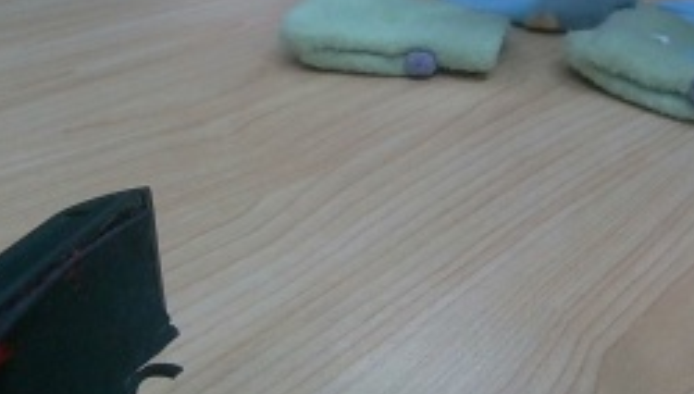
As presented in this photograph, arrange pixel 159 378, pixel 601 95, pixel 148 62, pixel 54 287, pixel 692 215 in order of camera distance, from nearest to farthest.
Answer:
pixel 54 287 → pixel 159 378 → pixel 692 215 → pixel 601 95 → pixel 148 62

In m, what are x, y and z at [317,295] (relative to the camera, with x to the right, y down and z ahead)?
(-0.008, 0.029, 0.179)

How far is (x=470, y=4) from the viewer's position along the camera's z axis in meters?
0.370

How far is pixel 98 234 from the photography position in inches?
3.15

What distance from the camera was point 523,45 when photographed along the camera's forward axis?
0.329m

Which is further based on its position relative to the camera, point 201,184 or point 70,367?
point 201,184

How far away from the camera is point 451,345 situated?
162 mm

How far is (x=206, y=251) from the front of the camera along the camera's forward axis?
196mm

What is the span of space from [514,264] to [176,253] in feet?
0.352

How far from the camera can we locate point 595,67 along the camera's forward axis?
0.899 feet

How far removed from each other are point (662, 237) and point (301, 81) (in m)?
0.177

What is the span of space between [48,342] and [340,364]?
3.88 inches

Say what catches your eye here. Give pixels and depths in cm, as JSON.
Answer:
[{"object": "green mitten", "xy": [398, 29], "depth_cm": 29.5}]

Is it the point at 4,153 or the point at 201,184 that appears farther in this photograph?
the point at 4,153

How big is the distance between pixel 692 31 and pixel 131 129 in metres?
0.268

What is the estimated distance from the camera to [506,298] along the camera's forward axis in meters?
0.176

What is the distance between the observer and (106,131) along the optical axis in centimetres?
26.0

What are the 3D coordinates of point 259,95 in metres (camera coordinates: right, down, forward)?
(-0.040, -0.047, 0.283)
